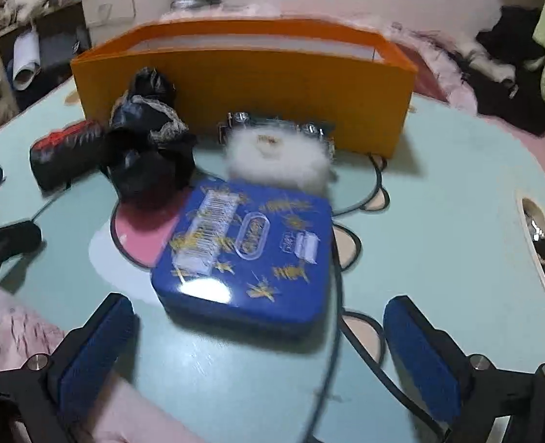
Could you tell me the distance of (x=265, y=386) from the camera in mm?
95

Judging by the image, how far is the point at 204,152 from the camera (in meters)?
0.187

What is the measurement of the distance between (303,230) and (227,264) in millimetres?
33

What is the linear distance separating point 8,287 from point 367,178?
216 mm

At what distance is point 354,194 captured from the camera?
0.544ft

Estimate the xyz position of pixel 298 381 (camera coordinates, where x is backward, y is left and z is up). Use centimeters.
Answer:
(-9.6, -1.0, -5.7)

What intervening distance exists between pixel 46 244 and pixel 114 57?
13.0 centimetres

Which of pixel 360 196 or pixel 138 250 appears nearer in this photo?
pixel 138 250

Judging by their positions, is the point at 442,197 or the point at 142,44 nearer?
the point at 442,197

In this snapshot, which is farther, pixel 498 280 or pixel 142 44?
pixel 142 44

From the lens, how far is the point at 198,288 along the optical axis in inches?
3.88

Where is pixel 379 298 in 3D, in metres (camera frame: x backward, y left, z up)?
(-0.121, -0.047, -0.033)

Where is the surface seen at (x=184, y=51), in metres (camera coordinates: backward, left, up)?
(-0.158, 0.054, 0.106)

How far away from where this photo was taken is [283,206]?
126 mm

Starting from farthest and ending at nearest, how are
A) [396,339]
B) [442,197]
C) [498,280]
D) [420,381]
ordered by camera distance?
[442,197], [498,280], [396,339], [420,381]

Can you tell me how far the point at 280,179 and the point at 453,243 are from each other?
10.2 cm

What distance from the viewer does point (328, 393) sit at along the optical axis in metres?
0.093

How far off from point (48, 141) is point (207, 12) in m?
1.228

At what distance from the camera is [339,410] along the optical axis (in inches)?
3.49

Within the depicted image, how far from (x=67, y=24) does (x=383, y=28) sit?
1.752m

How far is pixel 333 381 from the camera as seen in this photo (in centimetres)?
9.6

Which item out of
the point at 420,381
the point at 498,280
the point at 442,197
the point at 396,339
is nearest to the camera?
the point at 420,381

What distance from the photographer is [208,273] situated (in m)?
0.103
